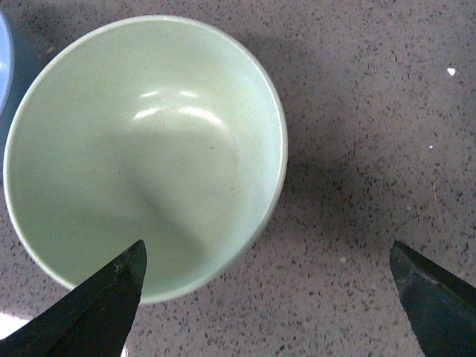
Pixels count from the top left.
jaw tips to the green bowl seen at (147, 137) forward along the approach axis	10.5 cm
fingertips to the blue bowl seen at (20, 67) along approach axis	9.4 cm
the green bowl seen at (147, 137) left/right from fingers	left: 6.7 cm
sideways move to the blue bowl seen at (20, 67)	left: 12.7 cm
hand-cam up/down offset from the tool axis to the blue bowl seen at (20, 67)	up: 4.4 cm
